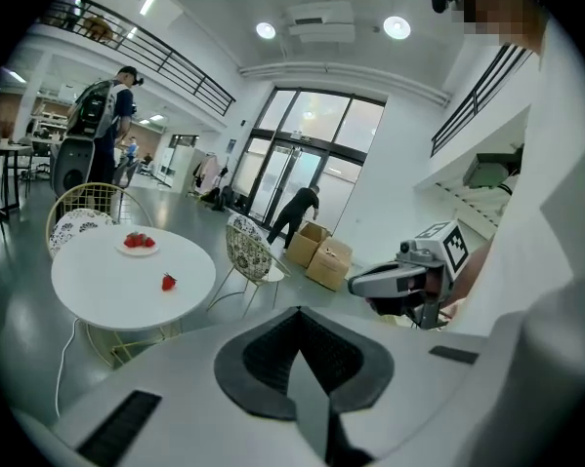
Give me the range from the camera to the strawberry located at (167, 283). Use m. 0.29 m.
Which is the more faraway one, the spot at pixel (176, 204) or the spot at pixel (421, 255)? The spot at pixel (176, 204).
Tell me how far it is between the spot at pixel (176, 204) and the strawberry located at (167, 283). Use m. 3.70 m.
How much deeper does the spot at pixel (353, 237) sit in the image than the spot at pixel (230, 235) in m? 2.18 m.
